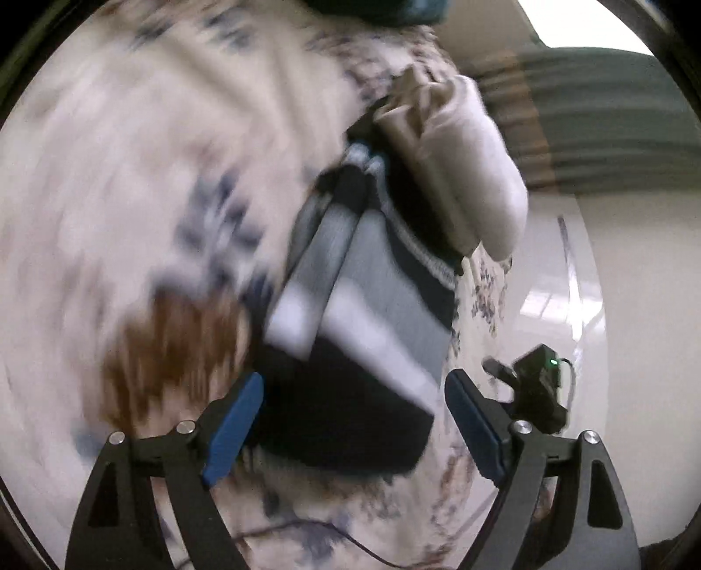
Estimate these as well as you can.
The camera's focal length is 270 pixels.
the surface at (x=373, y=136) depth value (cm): 30.0
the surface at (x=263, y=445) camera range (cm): 19.4
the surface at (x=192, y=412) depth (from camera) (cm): 15.7
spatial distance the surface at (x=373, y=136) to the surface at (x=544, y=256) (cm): 110.2
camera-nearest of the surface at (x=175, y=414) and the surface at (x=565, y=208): surface at (x=175, y=414)
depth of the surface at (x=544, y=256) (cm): 99.6
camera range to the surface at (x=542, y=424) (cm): 23.1
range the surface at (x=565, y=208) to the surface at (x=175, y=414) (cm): 158.5
